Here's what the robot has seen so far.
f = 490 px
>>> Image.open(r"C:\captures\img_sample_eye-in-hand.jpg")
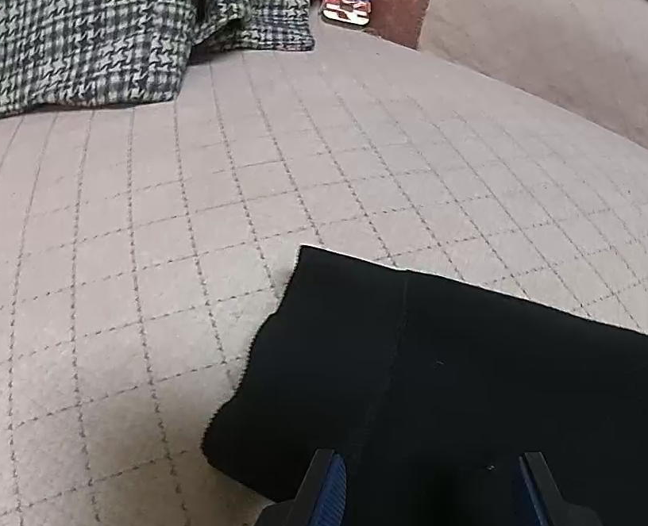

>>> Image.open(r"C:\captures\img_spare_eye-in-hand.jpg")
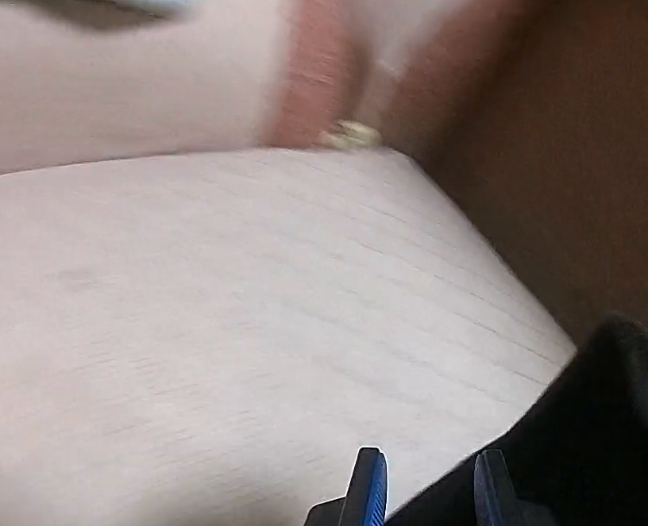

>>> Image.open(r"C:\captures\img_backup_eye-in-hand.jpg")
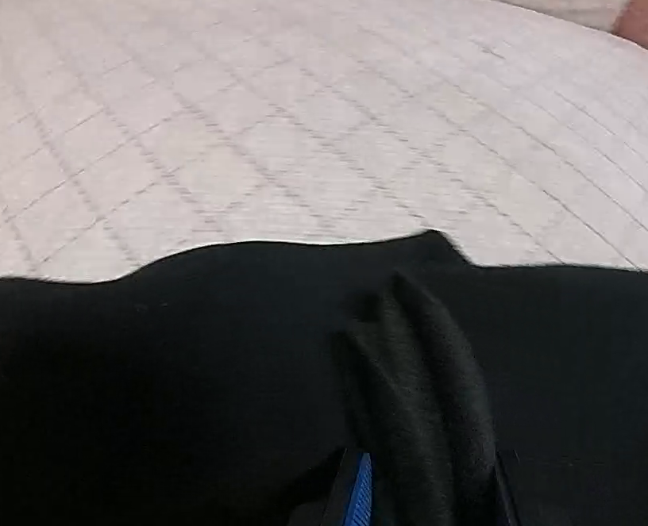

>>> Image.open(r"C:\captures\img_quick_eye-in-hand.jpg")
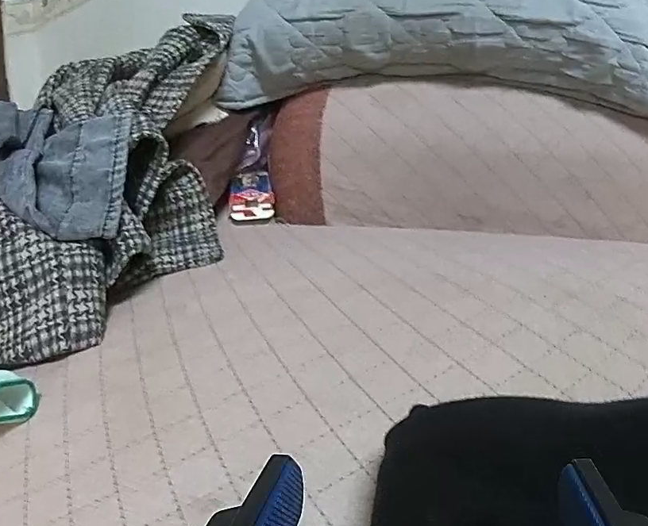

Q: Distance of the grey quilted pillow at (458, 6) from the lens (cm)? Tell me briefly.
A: About 51.7 cm from the camera.
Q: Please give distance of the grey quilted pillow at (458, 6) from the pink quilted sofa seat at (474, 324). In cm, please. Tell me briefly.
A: roughly 39.6 cm
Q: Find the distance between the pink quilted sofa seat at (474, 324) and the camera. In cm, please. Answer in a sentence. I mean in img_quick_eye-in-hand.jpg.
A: It's roughly 35.7 cm from the lens.
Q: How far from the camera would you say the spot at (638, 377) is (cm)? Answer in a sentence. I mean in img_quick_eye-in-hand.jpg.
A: That's 27.0 cm.
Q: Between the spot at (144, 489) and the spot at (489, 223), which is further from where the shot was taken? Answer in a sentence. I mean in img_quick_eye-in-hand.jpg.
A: The spot at (489, 223) is further.
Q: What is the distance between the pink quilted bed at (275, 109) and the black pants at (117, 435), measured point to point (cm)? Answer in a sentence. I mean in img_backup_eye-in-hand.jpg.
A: My estimate is 17.3 cm.
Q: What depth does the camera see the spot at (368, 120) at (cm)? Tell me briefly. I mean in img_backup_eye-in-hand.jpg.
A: Looks like 24.0 cm.
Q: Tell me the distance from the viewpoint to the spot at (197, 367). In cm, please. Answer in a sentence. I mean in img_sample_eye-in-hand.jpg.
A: Its depth is about 20.0 cm.
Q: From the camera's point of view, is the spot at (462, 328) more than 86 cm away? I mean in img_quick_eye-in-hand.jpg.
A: no
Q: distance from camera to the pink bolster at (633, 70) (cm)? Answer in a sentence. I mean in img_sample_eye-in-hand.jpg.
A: I'd estimate 46.9 cm.
